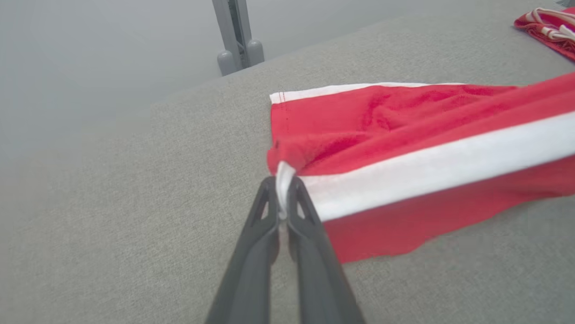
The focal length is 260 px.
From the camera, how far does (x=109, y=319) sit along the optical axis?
201mm

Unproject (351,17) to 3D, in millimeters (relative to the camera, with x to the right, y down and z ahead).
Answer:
(168, -378, 676)

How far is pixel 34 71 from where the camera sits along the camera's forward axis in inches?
17.73

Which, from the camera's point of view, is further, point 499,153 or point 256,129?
point 256,129

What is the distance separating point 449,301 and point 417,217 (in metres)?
0.062

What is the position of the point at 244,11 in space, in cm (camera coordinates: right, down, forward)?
(-9.3, -32.4, 55.4)

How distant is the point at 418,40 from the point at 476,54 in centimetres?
7.9

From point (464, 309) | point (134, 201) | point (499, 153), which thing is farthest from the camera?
point (134, 201)

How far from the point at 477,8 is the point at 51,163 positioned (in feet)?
2.218

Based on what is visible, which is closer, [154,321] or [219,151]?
[154,321]

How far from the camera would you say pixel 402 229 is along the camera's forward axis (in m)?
0.212

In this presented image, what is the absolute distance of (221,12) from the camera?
53.3 cm

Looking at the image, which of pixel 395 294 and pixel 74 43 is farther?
pixel 74 43

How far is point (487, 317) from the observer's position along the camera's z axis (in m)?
0.190

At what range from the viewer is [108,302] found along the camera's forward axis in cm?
20.8

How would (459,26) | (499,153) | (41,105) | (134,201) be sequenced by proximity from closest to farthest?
(499,153) < (134,201) < (459,26) < (41,105)

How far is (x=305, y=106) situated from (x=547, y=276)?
0.256m

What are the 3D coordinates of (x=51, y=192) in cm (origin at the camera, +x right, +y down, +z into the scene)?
(-25.1, 3.3, 27.4)

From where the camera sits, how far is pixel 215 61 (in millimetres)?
607

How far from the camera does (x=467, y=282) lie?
20.0 centimetres

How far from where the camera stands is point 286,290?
203 millimetres

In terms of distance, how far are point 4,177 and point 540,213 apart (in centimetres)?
55.6

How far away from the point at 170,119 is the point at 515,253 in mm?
367
